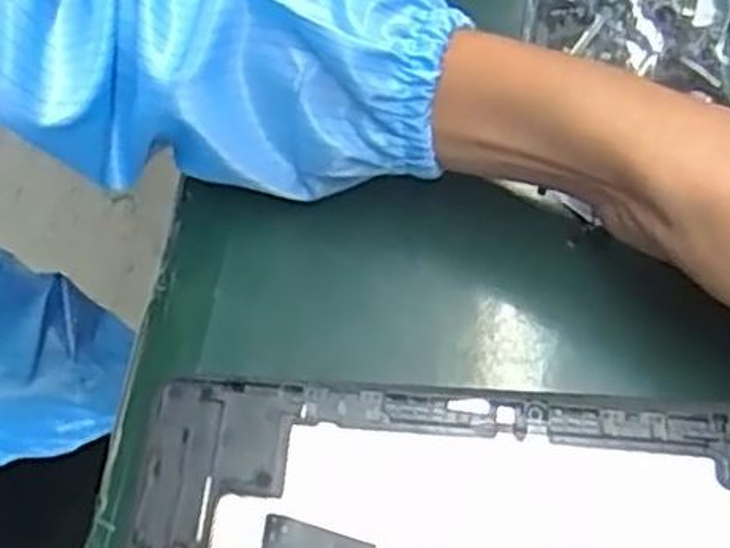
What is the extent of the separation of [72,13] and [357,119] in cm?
11.3

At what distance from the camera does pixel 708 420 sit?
0.973 ft

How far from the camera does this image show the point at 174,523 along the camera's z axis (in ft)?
0.939

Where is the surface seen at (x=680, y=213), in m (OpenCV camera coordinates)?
(0.094, -0.019, 0.275)

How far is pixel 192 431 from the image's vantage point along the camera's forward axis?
0.297 m

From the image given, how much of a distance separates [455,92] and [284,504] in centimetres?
14.1

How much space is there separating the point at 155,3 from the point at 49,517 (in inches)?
8.69

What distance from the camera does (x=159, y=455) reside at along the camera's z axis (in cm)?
29.8

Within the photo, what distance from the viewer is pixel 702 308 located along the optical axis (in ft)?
1.087

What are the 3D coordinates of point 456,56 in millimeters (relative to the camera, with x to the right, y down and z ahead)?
(30, -72, 302)

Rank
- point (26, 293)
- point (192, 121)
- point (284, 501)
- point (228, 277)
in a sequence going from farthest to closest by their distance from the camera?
point (26, 293) > point (228, 277) > point (192, 121) > point (284, 501)

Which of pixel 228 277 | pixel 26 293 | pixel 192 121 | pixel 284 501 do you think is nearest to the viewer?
pixel 284 501

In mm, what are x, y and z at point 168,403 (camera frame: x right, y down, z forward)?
(-64, 41, 304)

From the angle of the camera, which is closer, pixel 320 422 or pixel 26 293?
pixel 320 422

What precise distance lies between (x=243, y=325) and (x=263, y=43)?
0.104m

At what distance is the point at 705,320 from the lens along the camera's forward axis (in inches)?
13.03

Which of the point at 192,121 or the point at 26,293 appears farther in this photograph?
the point at 26,293

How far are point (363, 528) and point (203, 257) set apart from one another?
125 millimetres

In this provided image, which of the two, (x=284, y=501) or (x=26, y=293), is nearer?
(x=284, y=501)

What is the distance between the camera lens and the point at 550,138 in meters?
0.292

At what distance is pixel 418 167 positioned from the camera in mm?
329

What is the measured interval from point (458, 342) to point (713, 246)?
9.9 centimetres

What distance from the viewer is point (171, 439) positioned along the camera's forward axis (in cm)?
29.8
